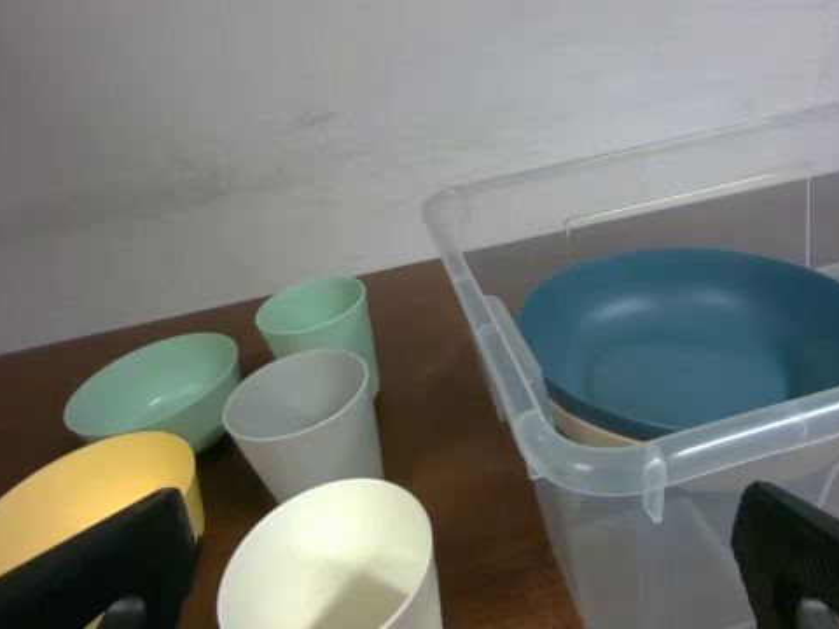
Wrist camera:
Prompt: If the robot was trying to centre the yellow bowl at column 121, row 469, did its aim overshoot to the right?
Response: yes

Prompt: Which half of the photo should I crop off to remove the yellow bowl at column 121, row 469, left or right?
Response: left

